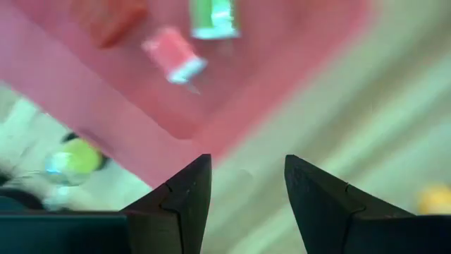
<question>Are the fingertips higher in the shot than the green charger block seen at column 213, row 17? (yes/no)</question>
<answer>No.</answer>
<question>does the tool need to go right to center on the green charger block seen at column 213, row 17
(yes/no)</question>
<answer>No.</answer>
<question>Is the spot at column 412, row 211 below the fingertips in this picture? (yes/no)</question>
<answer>Yes.</answer>
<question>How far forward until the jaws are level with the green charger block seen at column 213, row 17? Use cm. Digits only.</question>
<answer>7.2</answer>
